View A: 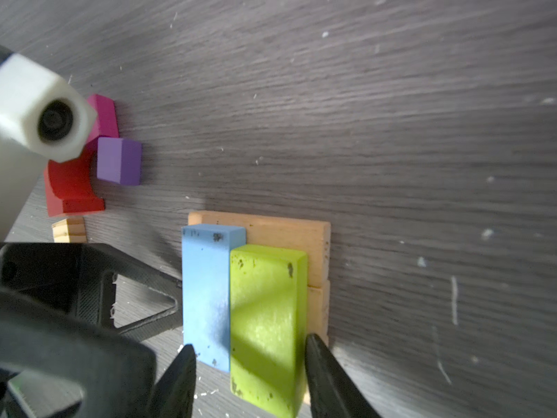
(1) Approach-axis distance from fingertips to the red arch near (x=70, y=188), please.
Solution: 11.7 centimeters
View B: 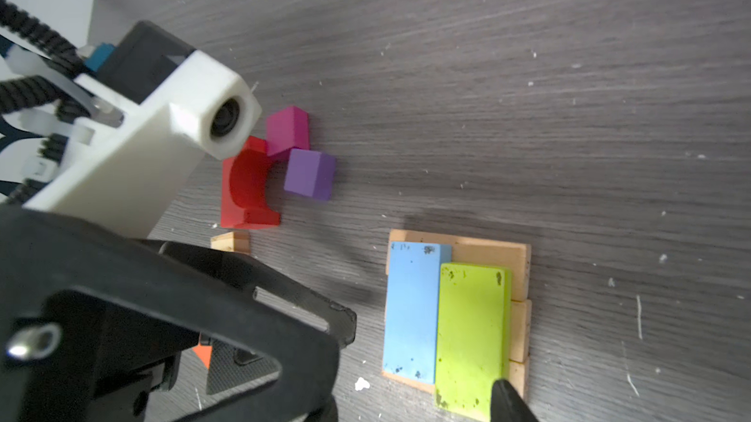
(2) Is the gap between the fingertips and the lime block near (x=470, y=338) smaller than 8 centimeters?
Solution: Yep
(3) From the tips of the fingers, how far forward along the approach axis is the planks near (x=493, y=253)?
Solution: 6.7 centimeters
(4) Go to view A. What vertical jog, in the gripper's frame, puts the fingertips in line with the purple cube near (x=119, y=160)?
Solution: 4.4 centimeters up
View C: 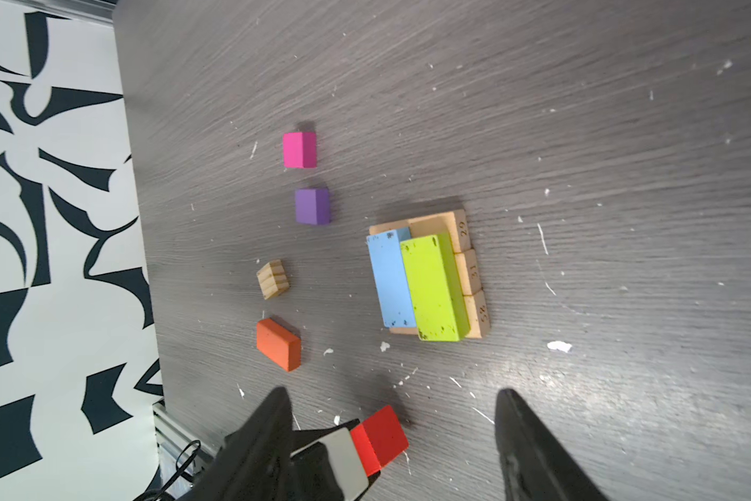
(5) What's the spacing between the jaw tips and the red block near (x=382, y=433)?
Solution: 19.2 centimeters
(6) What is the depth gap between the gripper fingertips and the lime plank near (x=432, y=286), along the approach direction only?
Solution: 11.0 centimeters
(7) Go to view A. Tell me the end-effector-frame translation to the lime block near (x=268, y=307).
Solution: 0.7 centimeters right / 1.5 centimeters up / 0.4 centimeters forward
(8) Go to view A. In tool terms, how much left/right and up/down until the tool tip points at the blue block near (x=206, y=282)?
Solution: 2.0 centimeters left / 1.2 centimeters up
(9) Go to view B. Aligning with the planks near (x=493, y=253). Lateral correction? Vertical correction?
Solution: 3.8 centimeters right / 0.0 centimeters up
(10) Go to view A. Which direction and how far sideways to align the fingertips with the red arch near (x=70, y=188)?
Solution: 14.5 centimeters left
